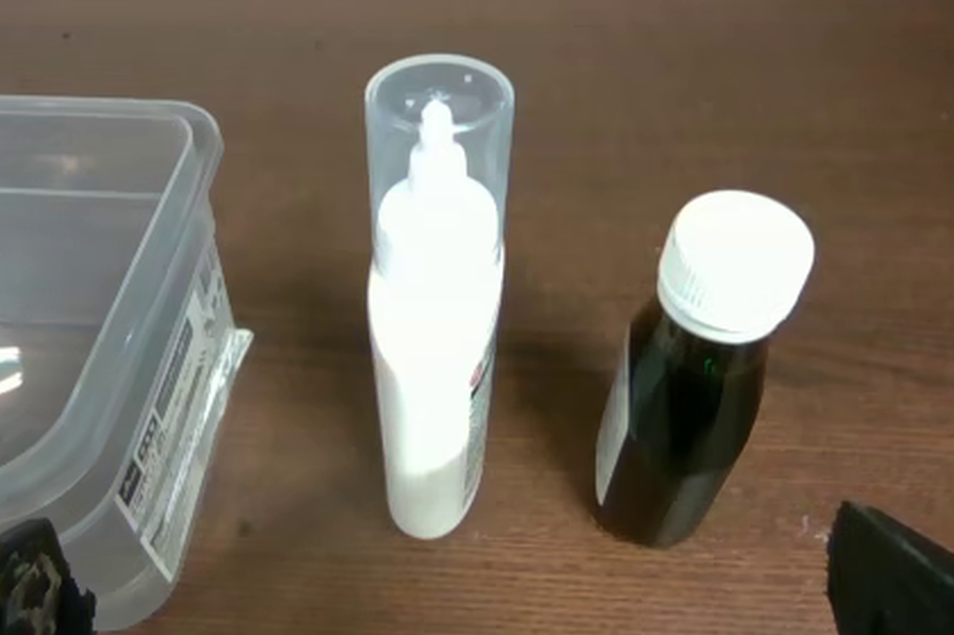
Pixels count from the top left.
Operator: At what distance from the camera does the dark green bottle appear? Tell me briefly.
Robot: Roughly 17.8 cm.
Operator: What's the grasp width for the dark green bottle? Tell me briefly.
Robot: I'd put it at 3.4 cm.
